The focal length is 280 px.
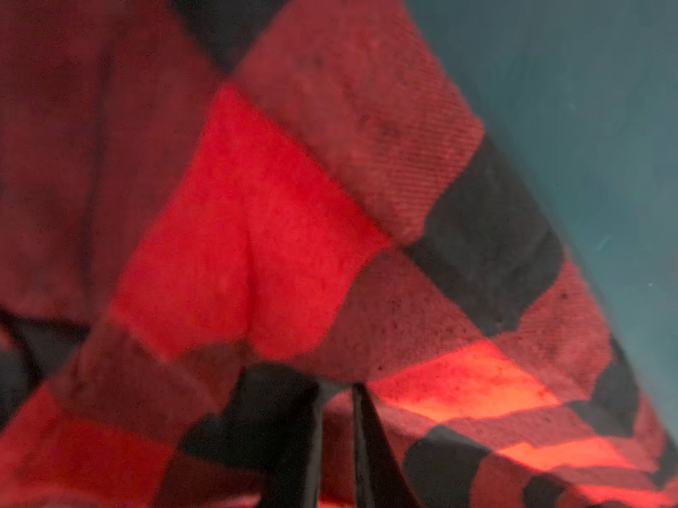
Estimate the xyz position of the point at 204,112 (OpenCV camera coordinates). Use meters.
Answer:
(-0.026, -0.026, 0.055)

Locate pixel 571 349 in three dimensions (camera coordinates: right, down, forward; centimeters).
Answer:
(8.3, 3.2, 10.3)

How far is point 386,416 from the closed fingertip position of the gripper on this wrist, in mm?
18

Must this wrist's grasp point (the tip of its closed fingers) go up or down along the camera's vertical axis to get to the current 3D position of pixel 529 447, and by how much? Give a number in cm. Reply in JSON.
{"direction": "down", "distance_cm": 3.0}

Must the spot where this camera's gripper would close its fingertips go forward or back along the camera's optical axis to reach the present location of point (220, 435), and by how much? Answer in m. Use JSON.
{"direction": "back", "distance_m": 0.018}

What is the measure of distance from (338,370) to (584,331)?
0.092 metres

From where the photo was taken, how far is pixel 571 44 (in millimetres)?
63

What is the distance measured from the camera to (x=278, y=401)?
82 mm

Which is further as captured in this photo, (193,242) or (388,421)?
(388,421)

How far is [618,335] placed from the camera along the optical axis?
115 millimetres

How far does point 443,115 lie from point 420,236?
0.027m

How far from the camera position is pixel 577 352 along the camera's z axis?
105 millimetres

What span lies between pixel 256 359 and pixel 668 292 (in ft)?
0.498

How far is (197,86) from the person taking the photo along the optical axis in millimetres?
53

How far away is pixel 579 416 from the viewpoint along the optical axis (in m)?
0.117

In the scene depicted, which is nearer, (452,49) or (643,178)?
(452,49)

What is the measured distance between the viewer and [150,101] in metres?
0.052

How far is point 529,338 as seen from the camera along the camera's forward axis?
9.4cm

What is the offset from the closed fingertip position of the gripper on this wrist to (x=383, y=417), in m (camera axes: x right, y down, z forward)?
(0.016, 0.003, 0.003)

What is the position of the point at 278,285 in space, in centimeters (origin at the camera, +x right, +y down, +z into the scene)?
(-1.5, 0.7, 7.1)

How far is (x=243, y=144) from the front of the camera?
0.193ft

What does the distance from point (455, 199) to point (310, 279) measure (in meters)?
0.042

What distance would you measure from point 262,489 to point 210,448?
0.074 ft

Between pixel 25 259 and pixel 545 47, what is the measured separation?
117 millimetres

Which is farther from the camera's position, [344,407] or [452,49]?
[344,407]
